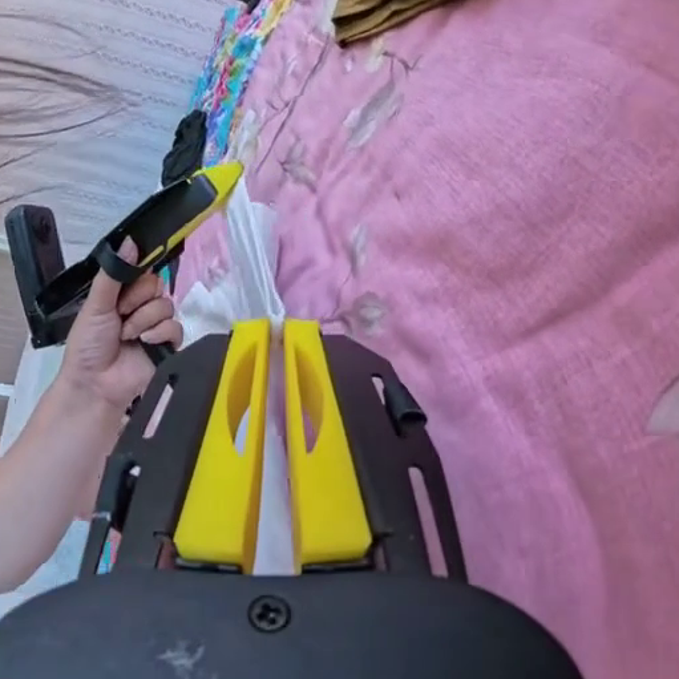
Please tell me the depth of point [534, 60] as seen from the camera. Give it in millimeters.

115

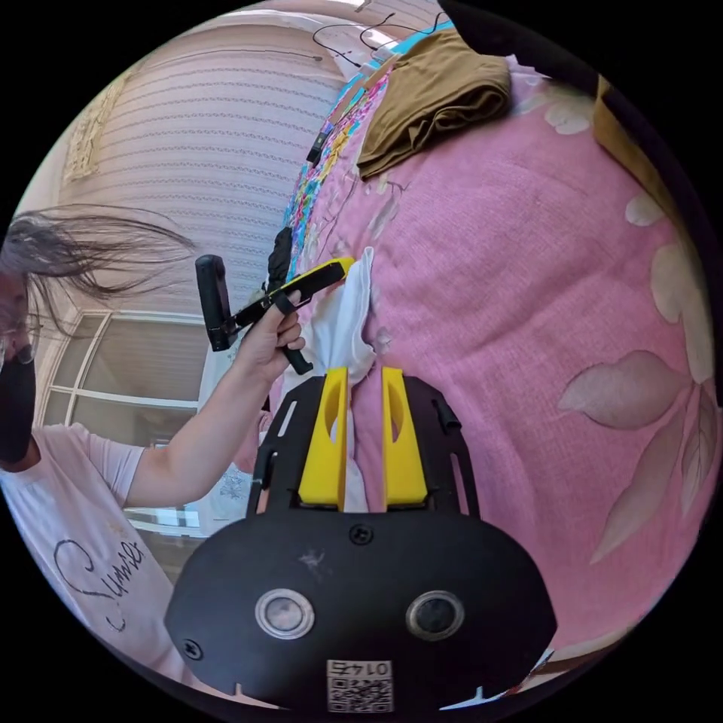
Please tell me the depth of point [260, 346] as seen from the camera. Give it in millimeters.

231

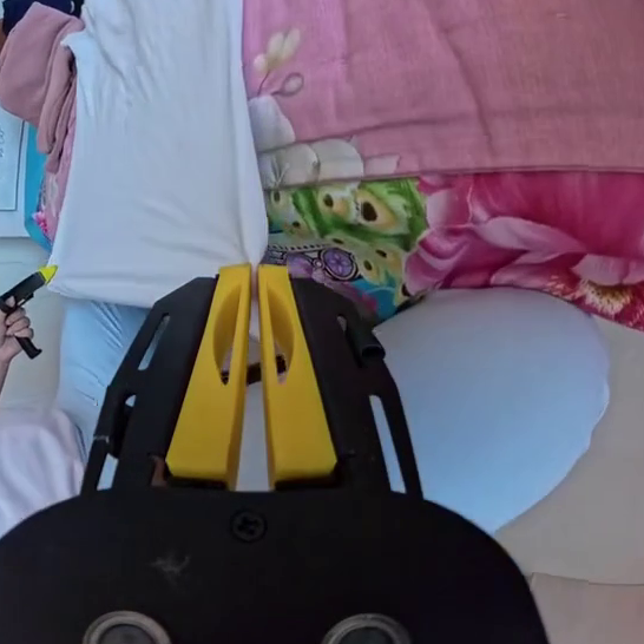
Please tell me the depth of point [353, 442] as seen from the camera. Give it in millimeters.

69

